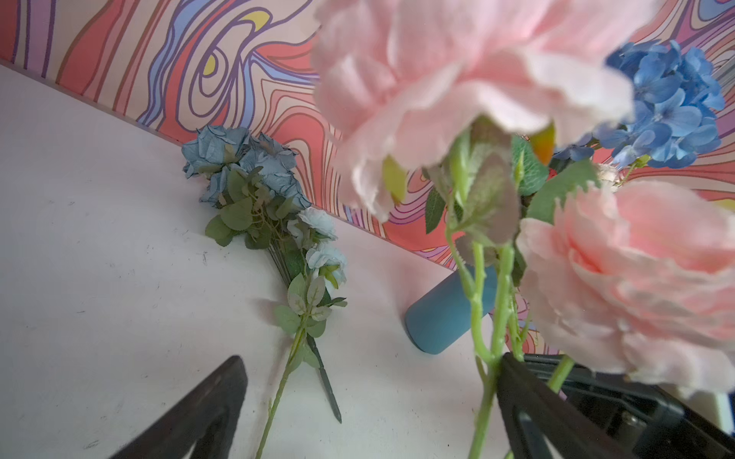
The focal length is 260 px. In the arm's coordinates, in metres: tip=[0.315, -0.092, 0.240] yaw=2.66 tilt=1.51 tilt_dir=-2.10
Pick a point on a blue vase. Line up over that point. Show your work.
Blue vase: at (437, 318)
Spot straight below the gripper: (367, 373)
Gap right in the image ~ 0.271 m
Gap up in the image ~ 0.258 m
Image right, in the arm's axes = (cos(yaw), sin(yaw)) = (cos(2.66), sin(2.66)) = (-0.886, 0.463)
Image up, in the arm's axes = (-sin(yaw), cos(yaw)) = (-0.463, -0.886)
Move = gap right * image right + gap up * image up = 0.271 * (-0.886, 0.463) + 0.258 * (-0.463, -0.886) = (-0.360, -0.103) m
New position = tip + move = (0.315, -0.092) + (-0.360, -0.103) = (-0.045, -0.195) m
Distance to move = sqrt((-0.360)**2 + (-0.103)**2) = 0.374 m
Lined up to begin with (within 0.02 m)? 0.374 >= 0.02, so no
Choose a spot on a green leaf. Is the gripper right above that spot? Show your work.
Green leaf: at (287, 319)
Spot straight below the gripper: (367, 373)
Gap right in the image ~ 0.023 m (measured in the arm's xy plane; from this camera angle, the point appears left of the landing spot)
Gap up in the image ~ 0.157 m
Image right, in the arm's axes = (cos(yaw), sin(yaw)) = (cos(2.66), sin(2.66)) = (-0.886, 0.463)
Image up, in the arm's axes = (-sin(yaw), cos(yaw)) = (-0.463, -0.886)
Move = gap right * image right + gap up * image up = 0.023 * (-0.886, 0.463) + 0.157 * (-0.463, -0.886) = (-0.093, -0.128) m
New position = tip + move = (0.315, -0.092) + (-0.093, -0.128) = (0.222, -0.220) m
Distance to move = sqrt((-0.093)**2 + (-0.128)**2) = 0.158 m
Lined up (within 0.02 m)? 0.158 >= 0.02, so no
